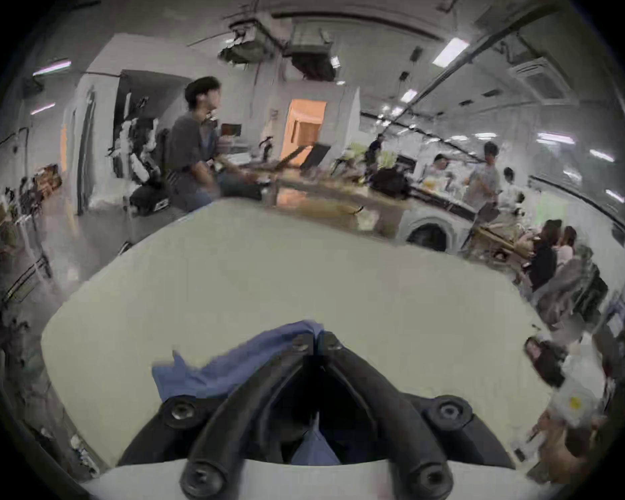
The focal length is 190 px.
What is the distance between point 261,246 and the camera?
635mm

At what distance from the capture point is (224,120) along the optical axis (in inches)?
156.06

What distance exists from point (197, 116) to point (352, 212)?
1.418m

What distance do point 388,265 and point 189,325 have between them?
678 millimetres

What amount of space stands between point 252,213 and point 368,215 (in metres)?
1.098

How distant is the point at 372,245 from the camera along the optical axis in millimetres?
833

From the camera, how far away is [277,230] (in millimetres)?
770

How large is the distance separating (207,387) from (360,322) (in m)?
0.361

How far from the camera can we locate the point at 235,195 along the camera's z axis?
4.028 ft

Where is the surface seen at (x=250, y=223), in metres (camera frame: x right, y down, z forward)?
(-0.264, -0.113, 0.777)

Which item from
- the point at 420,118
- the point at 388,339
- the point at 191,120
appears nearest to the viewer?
the point at 388,339

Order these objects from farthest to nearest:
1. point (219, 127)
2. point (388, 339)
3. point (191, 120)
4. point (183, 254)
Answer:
point (219, 127) → point (191, 120) → point (183, 254) → point (388, 339)

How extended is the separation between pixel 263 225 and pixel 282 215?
16.7 cm

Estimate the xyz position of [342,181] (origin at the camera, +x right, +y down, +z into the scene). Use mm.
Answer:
(189, -432, 1141)

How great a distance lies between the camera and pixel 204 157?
3.477ft

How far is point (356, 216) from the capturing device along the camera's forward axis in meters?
1.577

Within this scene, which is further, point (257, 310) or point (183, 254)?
point (183, 254)

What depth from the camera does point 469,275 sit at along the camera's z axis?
30.13 inches

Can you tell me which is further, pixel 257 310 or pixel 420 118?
pixel 420 118

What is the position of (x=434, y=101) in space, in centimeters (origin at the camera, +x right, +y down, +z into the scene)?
(493.1, -599.9, 505.9)

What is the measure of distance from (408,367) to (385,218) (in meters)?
1.091

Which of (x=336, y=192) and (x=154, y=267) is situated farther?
(x=336, y=192)

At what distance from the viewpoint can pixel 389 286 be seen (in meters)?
0.588
